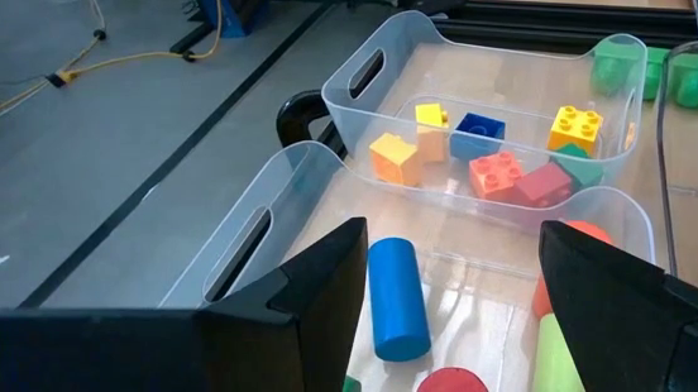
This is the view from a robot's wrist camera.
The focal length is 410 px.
If the yellow block near <575, 127> and the blue block near <469, 147> traded places in a tray, with the blue block near <469, 147> moving to where the yellow block near <575, 127> is, which way in the image would the blue block near <469, 147> move, right or left? Right.
Should a hand pushing the yellow block near <575, 127> toward the gripper rest on its left side, camera's view? No.
